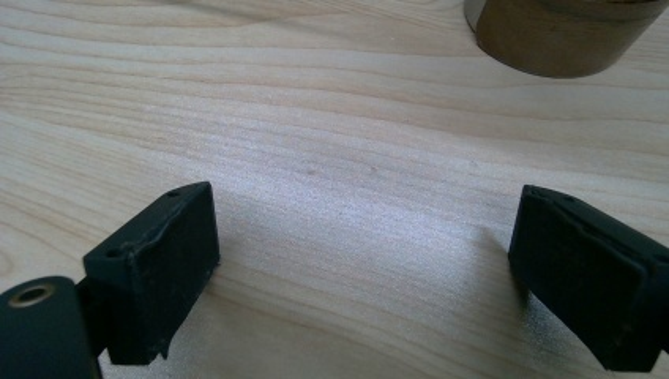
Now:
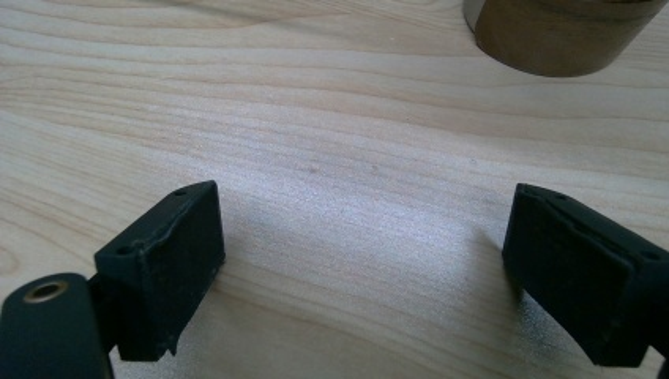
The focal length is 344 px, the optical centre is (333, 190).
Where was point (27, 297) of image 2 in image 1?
[12, 301]
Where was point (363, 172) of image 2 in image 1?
[362, 174]
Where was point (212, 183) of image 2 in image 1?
[206, 185]
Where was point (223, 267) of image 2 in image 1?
[218, 270]
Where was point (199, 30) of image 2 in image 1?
[197, 29]
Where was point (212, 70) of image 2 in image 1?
[209, 69]
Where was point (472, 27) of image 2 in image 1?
[473, 27]
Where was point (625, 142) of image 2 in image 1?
[627, 145]
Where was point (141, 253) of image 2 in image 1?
[130, 255]
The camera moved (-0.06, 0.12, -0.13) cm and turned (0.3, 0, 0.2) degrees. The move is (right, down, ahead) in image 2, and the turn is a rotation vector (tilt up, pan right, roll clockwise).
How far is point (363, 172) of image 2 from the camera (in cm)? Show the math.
In image 1: (362, 174)
Lens distortion: small
With the camera's turn undone = (362, 174) rotated by (-0.3, 0, -0.2) degrees = (362, 176)
Disparity in y = 176 - 172 = 4 px, too small to triangulate
Estimated depth: about 11.3 cm
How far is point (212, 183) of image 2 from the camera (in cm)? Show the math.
In image 1: (206, 185)
Lens distortion: small
With the camera's turn undone = (206, 185) rotated by (-0.3, 0, -0.2) degrees = (206, 187)
Disparity in x = 206 - 212 = -6 px, too small to triangulate
Estimated depth: about 8.2 cm
